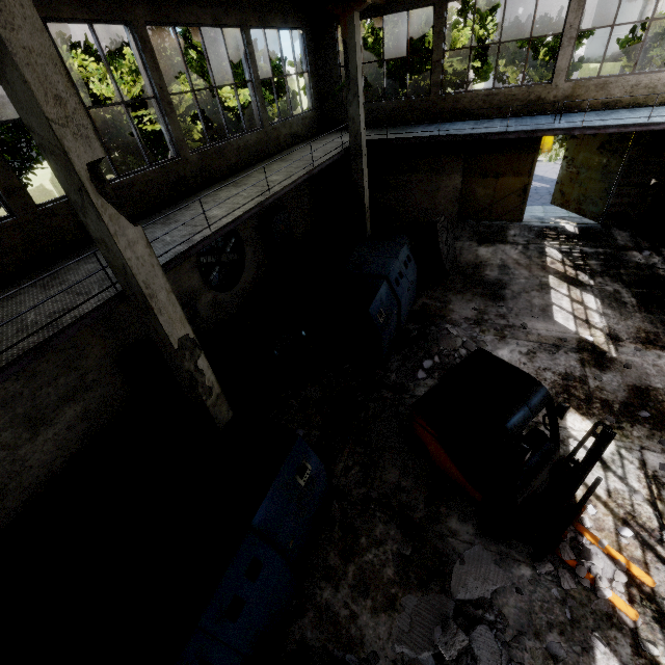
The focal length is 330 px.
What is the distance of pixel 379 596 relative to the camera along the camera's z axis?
5.08 metres

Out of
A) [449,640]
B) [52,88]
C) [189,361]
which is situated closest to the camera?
[52,88]

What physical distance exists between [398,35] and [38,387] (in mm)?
20011

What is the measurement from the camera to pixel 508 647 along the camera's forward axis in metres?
4.48

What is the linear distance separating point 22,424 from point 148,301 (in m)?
4.05

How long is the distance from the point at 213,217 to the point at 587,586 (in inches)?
366

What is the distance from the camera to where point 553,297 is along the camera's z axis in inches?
405

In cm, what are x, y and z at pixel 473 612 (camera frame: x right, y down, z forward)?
(204, 405, 481)

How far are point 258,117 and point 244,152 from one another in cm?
157

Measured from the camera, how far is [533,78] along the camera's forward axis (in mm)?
28969

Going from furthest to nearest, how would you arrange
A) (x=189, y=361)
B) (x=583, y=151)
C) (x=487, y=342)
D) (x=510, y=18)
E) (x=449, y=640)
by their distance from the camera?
1. (x=510, y=18)
2. (x=583, y=151)
3. (x=487, y=342)
4. (x=189, y=361)
5. (x=449, y=640)

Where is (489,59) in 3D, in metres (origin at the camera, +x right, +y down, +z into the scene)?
(14.18, -24.57, 29.95)

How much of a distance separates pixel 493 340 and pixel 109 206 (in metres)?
8.94

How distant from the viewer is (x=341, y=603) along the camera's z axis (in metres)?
5.08

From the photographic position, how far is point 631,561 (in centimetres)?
505

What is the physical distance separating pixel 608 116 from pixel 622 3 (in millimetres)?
97815

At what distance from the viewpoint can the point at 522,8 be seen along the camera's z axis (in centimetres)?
4497

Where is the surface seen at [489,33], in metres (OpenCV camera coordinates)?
(13.54, -25.70, 28.61)

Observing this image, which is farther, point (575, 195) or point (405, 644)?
point (575, 195)

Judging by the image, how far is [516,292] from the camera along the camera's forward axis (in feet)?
35.1

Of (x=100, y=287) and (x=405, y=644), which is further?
(x=100, y=287)

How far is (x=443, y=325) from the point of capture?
921 cm

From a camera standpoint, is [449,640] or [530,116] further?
[530,116]
